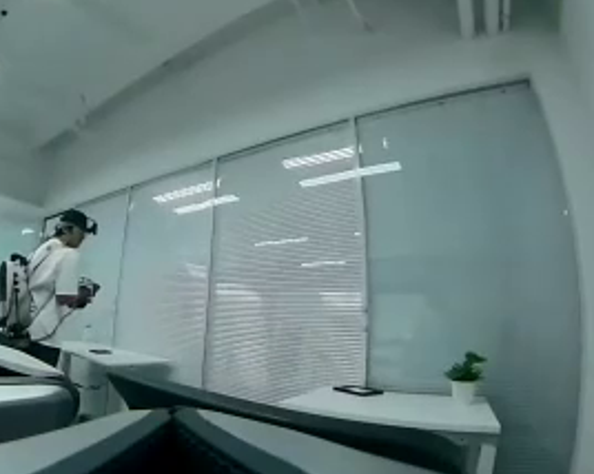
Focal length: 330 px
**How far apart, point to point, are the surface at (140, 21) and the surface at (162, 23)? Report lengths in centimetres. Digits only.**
19.4

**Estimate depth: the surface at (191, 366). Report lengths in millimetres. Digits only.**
2369

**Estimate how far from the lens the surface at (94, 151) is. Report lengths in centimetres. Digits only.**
362.8

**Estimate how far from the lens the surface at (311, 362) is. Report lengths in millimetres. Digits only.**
2047

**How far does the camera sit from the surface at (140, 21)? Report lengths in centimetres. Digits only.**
239.0

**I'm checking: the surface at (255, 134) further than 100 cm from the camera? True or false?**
true

